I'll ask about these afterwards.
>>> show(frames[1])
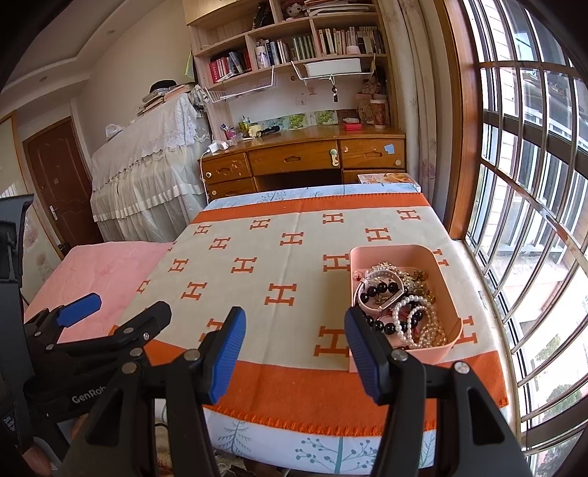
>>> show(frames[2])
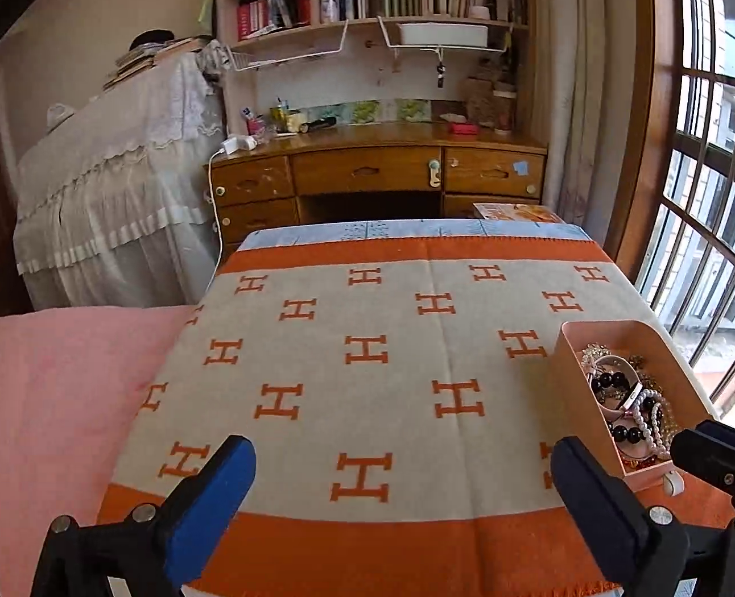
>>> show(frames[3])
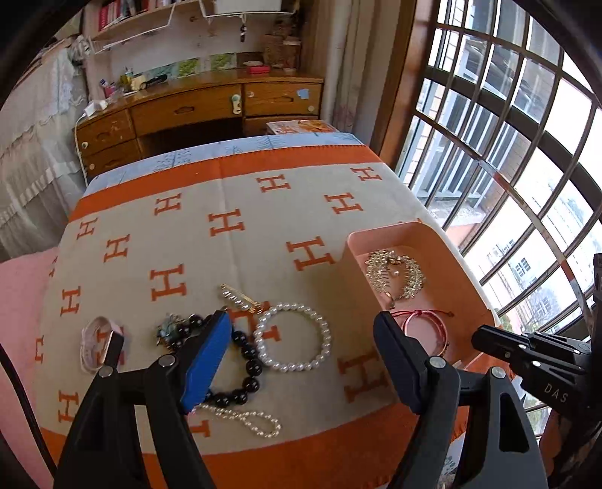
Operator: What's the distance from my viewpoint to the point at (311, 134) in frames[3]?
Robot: 493 mm
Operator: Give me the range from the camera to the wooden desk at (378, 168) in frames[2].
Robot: 1075 mm
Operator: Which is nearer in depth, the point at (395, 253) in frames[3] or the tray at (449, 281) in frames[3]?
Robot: the tray at (449, 281) in frames[3]
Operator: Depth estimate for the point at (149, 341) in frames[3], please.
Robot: 191 mm
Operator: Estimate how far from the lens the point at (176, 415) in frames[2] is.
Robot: 319 mm
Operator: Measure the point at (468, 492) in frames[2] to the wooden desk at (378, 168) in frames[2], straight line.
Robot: 1019 mm
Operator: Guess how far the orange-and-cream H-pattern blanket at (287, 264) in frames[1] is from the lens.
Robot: 400 mm
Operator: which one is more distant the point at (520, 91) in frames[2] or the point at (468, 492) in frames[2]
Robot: the point at (520, 91) in frames[2]
